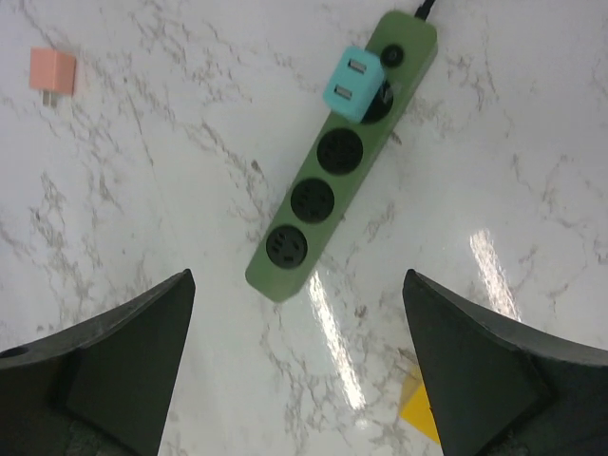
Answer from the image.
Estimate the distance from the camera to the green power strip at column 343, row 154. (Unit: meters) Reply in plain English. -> Somewhere near 0.291 m.
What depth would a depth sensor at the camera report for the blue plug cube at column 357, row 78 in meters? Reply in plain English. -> The depth is 0.237 m.
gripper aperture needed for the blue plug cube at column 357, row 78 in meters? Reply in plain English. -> Just about 0.032 m.
